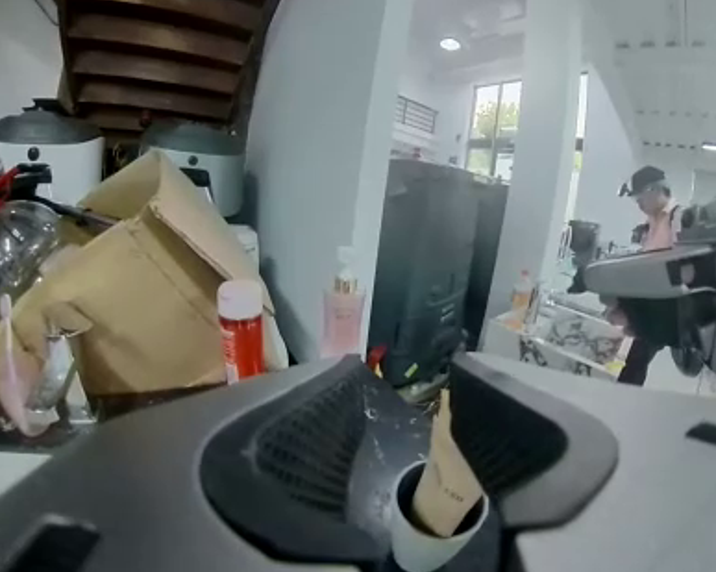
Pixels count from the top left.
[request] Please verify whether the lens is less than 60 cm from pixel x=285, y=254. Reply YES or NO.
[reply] NO
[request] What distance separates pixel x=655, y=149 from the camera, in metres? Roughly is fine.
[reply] Looks like 2.99 m.
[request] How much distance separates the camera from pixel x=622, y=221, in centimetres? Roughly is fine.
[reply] Roughly 365 cm from the viewpoint.
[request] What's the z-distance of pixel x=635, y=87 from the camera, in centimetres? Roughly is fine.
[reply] Roughly 171 cm.
